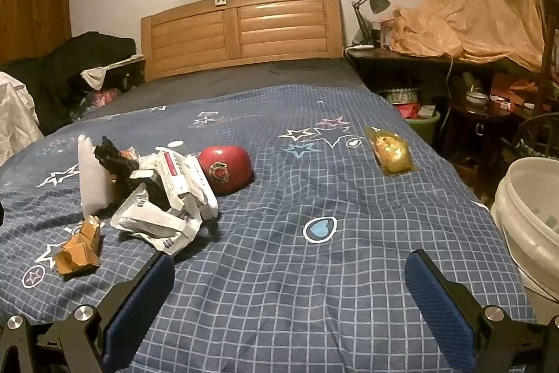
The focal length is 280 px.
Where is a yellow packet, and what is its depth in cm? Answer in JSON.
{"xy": [391, 149], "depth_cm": 38.6}
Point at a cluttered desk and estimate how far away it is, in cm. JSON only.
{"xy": [452, 59], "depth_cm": 116.7}
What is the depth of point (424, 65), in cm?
120.4
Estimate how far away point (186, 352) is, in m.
0.177
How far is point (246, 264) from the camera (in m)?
0.259
